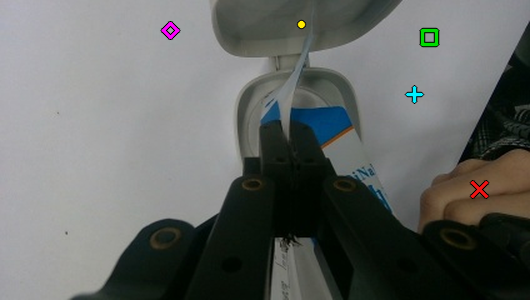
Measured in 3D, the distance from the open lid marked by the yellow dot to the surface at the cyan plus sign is 18 cm.
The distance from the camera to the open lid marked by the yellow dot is 14 cm.
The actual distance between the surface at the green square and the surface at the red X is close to 18 cm.
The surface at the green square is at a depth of 26 cm.
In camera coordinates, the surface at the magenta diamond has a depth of 25 cm.
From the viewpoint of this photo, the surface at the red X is 15 cm away.
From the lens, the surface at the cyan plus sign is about 27 cm away.
